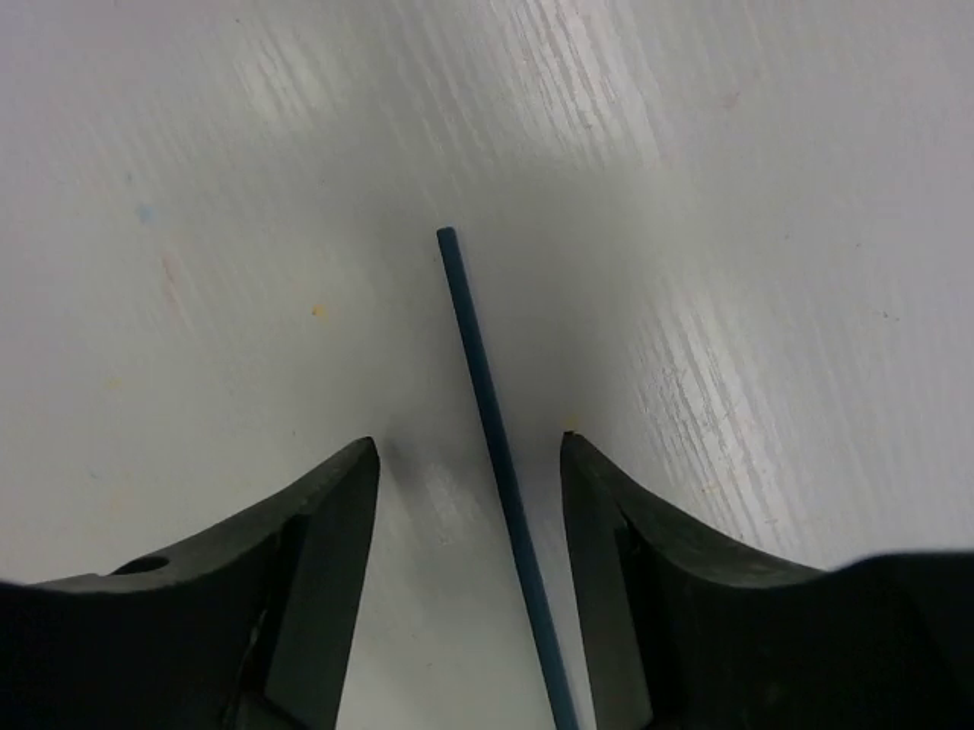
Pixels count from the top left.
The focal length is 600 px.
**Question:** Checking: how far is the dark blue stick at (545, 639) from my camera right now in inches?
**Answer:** 6.6in.

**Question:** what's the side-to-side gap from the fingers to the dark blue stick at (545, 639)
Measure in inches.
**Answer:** Right: 0.8in.

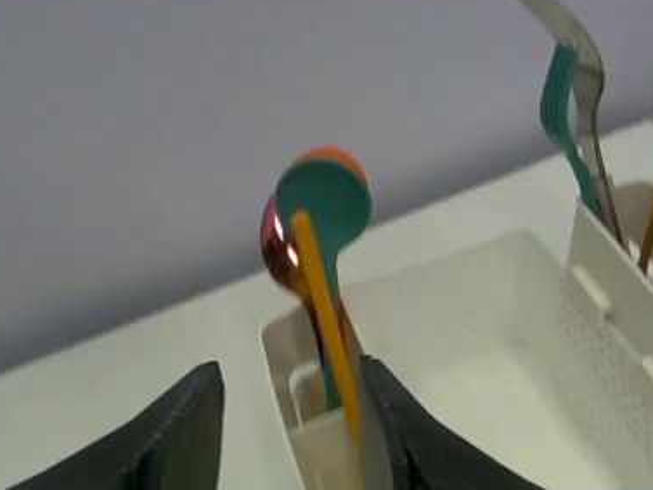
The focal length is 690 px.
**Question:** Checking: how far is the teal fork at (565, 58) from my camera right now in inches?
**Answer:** 11.3in.

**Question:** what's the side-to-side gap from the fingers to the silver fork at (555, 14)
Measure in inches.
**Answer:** Right: 4.2in.

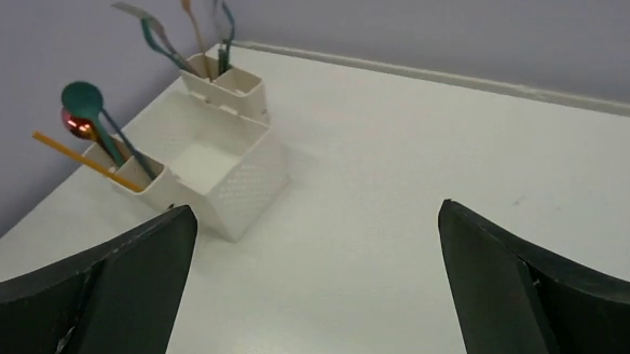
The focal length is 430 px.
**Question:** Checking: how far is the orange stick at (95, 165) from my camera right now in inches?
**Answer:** 18.4in.

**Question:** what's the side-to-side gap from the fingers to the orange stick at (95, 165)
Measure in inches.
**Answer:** Left: 10.0in.

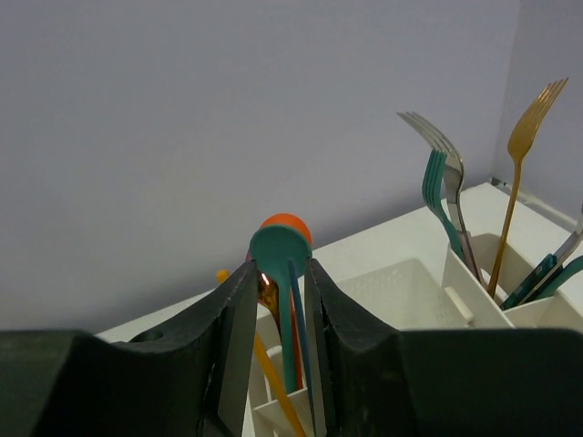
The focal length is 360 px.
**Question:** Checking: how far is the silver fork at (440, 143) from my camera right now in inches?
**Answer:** 9.3in.

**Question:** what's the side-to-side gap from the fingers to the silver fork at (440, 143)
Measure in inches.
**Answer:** Right: 4.0in.

